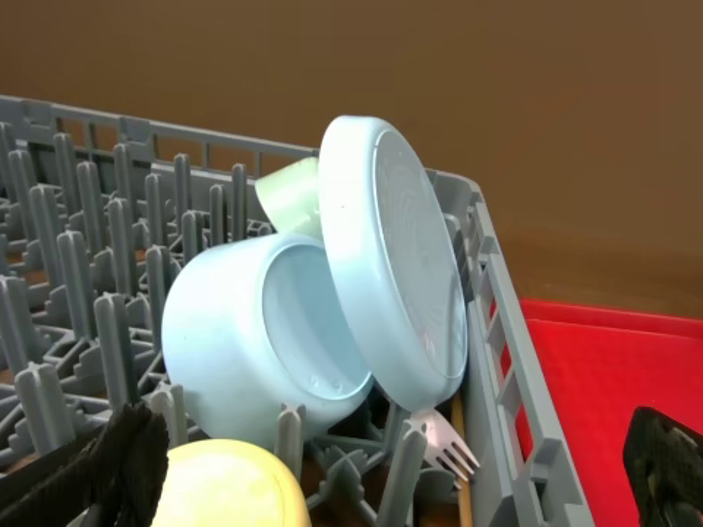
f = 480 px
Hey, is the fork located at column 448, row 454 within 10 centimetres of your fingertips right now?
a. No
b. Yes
a. No
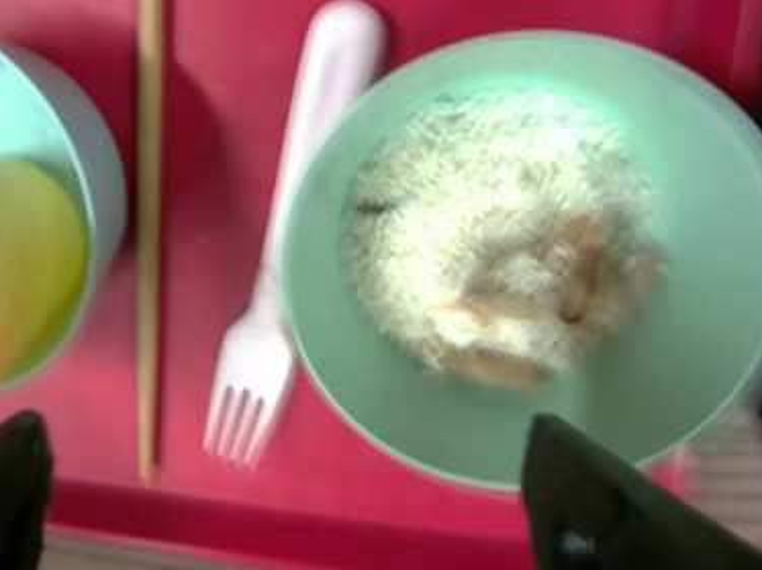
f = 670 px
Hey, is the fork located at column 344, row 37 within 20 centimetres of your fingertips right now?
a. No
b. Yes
b. Yes
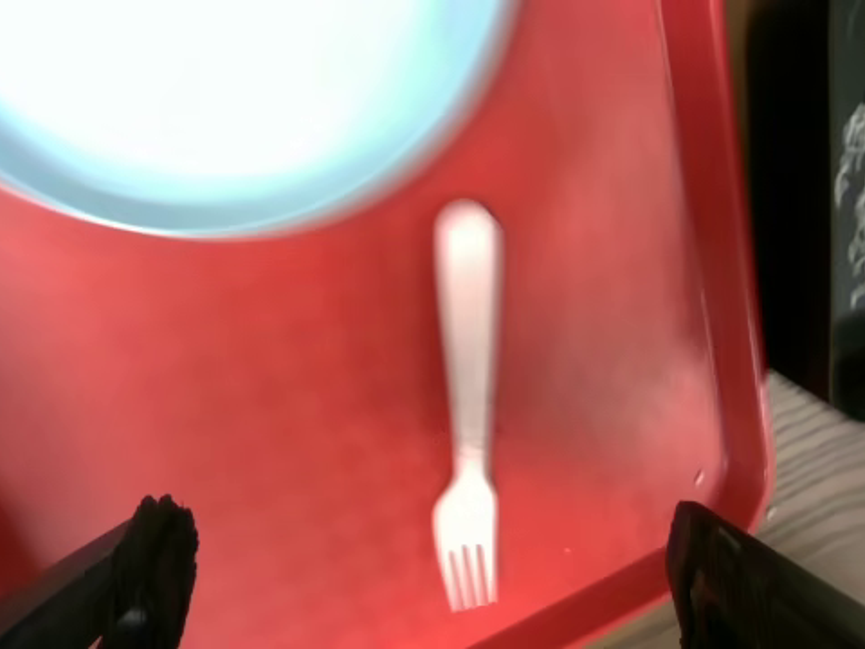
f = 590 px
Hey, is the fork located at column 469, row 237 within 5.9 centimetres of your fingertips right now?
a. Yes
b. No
b. No
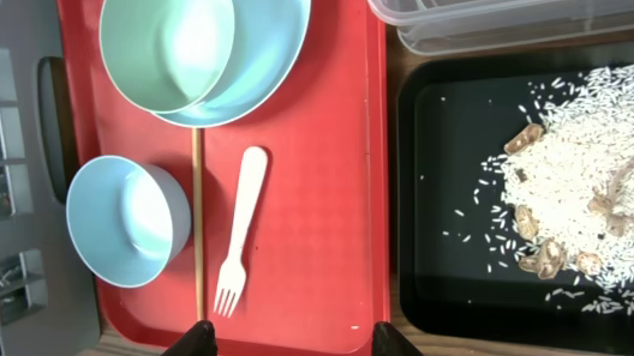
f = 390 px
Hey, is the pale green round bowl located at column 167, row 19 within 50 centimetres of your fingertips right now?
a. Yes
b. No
a. Yes
